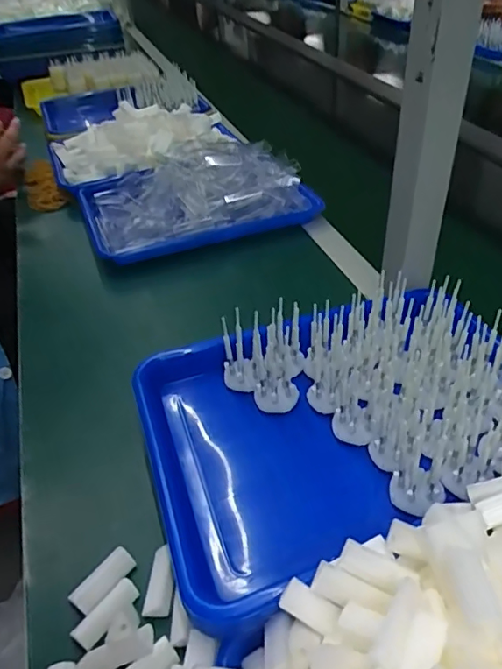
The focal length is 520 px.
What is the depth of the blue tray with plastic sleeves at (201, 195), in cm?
76.6
